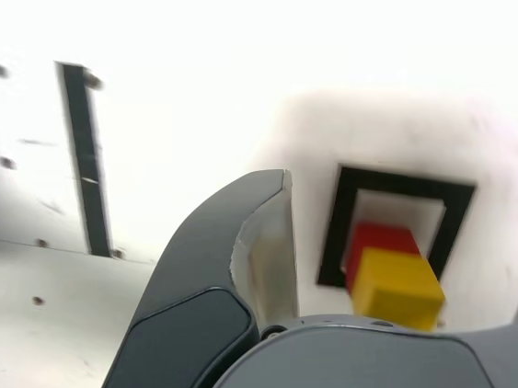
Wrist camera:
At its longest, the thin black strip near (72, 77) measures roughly 14.8 centimeters.
